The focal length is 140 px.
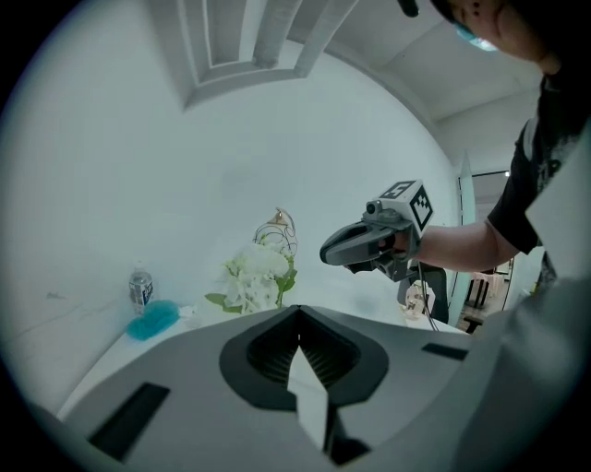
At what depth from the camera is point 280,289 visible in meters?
0.17

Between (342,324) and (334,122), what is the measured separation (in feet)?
2.81

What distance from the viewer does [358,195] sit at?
2.145 ft

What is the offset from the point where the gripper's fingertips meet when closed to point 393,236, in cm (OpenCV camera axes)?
(14.6, -5.4, 8.5)

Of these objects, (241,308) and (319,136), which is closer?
(241,308)

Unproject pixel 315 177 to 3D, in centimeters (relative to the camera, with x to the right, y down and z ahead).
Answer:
(8.2, -25.8, 57.4)

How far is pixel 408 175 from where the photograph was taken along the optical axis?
2.673ft

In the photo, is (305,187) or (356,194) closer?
(305,187)

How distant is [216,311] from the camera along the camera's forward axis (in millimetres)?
144

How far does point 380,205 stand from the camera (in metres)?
0.22

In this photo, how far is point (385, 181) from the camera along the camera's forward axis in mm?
722

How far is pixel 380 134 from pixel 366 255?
3.254 ft

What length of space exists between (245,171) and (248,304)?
48.9 cm

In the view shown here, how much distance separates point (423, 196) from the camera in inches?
6.65

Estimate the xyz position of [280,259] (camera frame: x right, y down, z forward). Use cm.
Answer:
(-2.3, 3.3, 20.1)

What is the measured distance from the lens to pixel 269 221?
39.1cm

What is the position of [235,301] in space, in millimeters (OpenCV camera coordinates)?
(-72, 78, 151)

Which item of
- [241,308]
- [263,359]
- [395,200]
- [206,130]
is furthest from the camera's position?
[206,130]

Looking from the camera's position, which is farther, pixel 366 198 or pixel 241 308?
pixel 366 198

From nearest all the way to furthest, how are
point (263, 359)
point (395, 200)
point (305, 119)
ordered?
point (263, 359) → point (395, 200) → point (305, 119)

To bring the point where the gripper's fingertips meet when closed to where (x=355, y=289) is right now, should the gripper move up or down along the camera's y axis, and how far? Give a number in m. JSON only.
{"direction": "down", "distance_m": 0.232}

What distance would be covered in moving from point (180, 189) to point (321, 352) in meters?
0.61

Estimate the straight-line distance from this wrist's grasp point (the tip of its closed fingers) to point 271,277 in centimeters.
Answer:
7.1

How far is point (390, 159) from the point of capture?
29.07 inches

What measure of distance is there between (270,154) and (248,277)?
51.6 centimetres

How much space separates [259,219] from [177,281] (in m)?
0.40

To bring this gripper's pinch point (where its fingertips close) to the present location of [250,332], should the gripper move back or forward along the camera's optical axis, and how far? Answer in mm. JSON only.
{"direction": "back", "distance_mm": 46}
